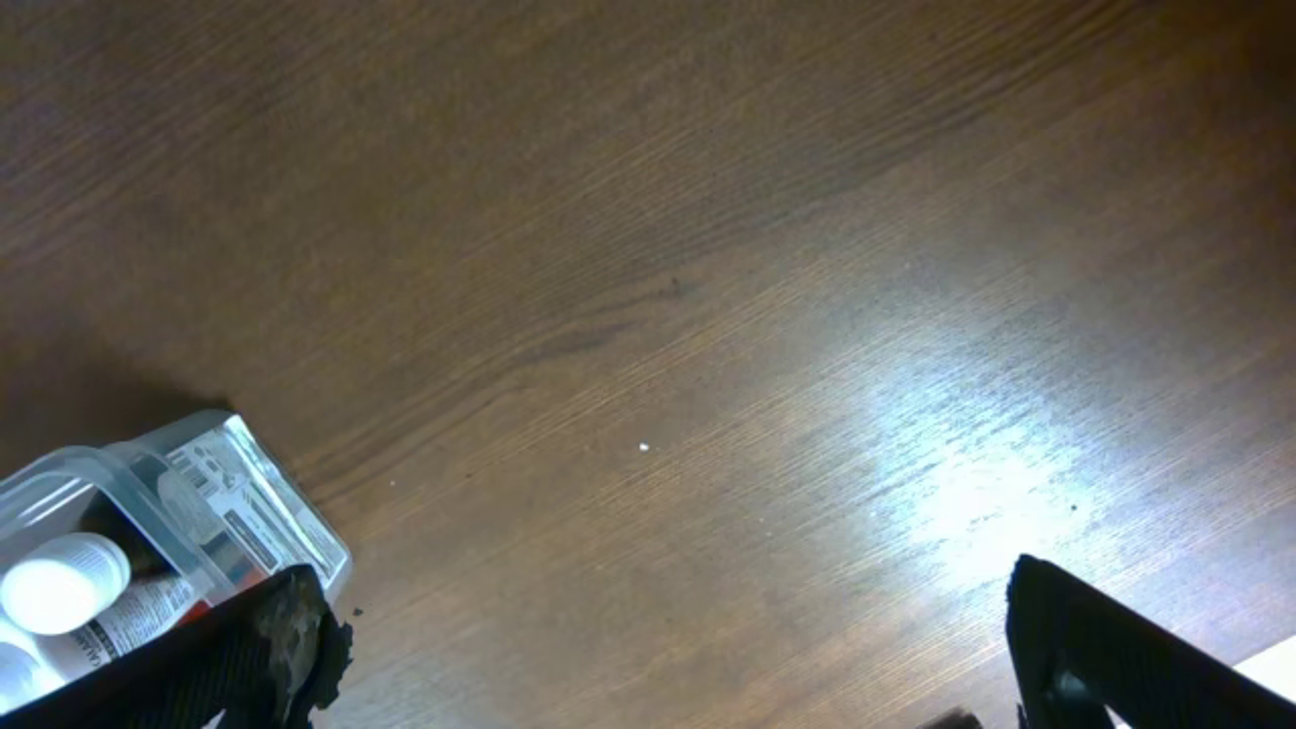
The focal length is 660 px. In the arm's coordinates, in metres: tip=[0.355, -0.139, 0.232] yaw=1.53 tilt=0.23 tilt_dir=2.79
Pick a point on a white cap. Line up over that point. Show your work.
White cap: pixel (65, 584)
Spot straight below the gripper: (610, 330)
Offset right in the picture ≈ -0.188 m
Offset up in the picture ≈ -0.068 m
Picture right, in the arm's axes = (cos(yaw), sin(yaw)) = (cos(1.53), sin(1.53)) = (0.041, 0.999)
Picture up, in the arm's axes = (-sin(yaw), cos(yaw)) = (-0.999, 0.041)
Move = offset right × picture right + offset up × picture up = -0.188 × (0.041, 0.999) + (-0.068) × (-0.999, 0.041) = (0.060, -0.191) m
New position = tip + move = (0.355, -0.139) + (0.060, -0.191) = (0.415, -0.330) m
Distance to move = √(0.060² + (-0.191)²) = 0.200 m
Lined up before moving (within 0.02 m)? 0.200 ≥ 0.02, so no
